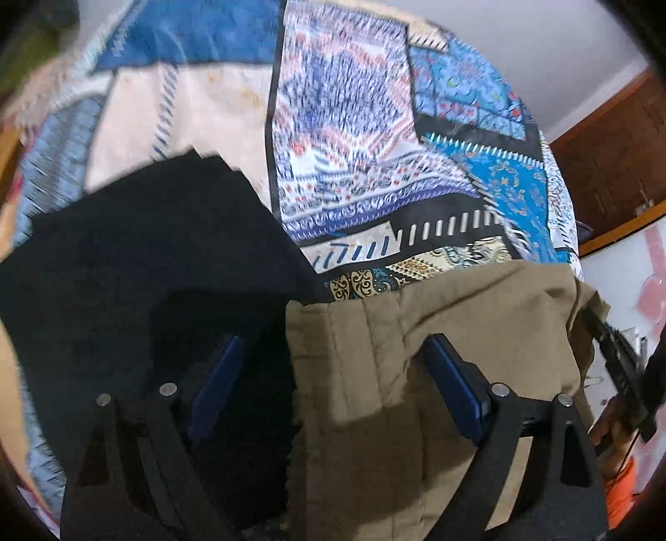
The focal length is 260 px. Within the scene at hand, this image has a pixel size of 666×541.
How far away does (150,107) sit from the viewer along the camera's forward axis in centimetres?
13.0

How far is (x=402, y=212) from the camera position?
0.541 feet

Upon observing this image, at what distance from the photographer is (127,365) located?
0.099 meters

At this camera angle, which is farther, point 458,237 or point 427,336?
point 458,237

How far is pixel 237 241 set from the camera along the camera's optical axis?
0.460ft

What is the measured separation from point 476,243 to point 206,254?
0.163 meters

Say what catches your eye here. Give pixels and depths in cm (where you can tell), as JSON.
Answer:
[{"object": "wooden cabinet", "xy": [616, 158]}, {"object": "black garment", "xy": [146, 250], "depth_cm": 12.1}, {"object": "orange sleeve", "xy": [620, 479]}]

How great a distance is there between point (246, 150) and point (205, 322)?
0.132 m

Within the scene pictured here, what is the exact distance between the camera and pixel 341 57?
0.631 ft

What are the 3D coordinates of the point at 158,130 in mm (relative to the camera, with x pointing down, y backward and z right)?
(-105, -139, -133)

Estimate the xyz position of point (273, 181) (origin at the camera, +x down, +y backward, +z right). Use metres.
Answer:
(-0.064, -0.178, -0.045)

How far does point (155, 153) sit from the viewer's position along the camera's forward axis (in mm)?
141

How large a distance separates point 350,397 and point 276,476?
0.208ft

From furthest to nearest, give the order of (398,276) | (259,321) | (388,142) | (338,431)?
(388,142), (398,276), (259,321), (338,431)

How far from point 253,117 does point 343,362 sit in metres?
0.190

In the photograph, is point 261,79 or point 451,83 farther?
point 451,83

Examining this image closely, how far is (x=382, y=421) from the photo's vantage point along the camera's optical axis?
98 mm

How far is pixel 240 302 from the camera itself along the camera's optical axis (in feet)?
0.428
